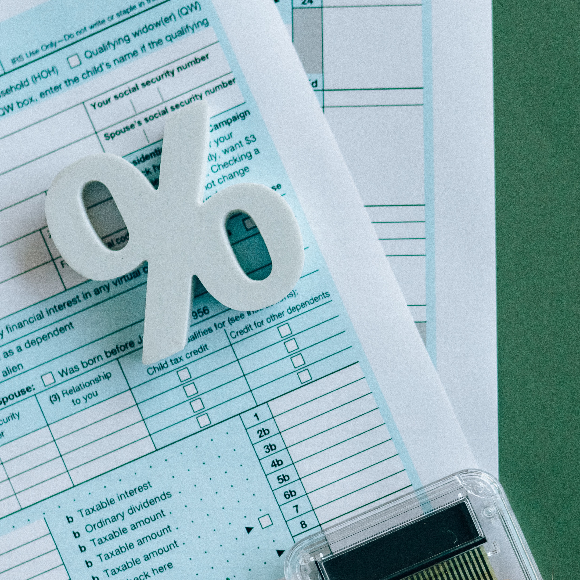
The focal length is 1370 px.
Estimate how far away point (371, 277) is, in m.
0.32
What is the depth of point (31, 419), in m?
0.32
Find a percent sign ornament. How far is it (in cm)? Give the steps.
Position in the image: (173, 232)
Endpoints: (51, 188), (298, 275)
Size in pixels = √((298 - 51)² + (275 - 188)²) = 262 px
Physical size ≈ 5.9 cm
Distance from the camera = focal length × physical size / size in pixels = 1370 × 5.9 / 262 = 30.9 cm
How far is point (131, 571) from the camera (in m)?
0.32
